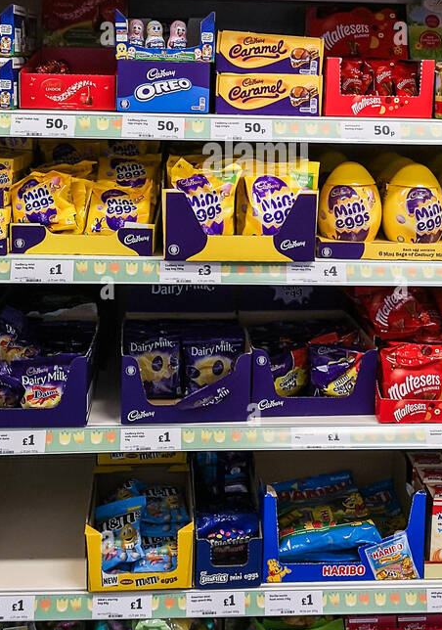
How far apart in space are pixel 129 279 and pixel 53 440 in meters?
0.43

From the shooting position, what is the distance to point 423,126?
2.03 m

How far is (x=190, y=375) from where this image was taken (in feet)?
7.37

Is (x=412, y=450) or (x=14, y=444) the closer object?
(x=14, y=444)

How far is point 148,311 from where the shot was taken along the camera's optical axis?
2.53 m

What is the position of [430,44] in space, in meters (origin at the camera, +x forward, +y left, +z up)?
(2.23, -0.56, 0.72)

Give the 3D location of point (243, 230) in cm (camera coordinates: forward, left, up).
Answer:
(208, -6, 21)

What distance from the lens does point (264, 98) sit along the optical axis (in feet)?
6.61

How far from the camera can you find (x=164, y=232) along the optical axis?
6.70 ft

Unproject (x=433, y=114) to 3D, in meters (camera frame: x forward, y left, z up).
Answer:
(2.07, -0.52, 0.49)

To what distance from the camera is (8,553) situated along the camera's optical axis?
2.36 m

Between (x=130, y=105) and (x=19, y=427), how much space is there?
814mm

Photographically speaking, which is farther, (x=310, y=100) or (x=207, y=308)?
(x=207, y=308)

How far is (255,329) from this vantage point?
242 cm

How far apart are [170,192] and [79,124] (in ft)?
0.87

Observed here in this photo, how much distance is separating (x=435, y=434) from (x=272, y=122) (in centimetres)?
87

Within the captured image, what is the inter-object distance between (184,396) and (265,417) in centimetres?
21

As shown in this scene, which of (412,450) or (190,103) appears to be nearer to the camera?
(190,103)

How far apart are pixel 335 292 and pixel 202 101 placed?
0.84 metres

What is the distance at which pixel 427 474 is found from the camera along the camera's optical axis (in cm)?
237

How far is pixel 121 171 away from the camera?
217 cm
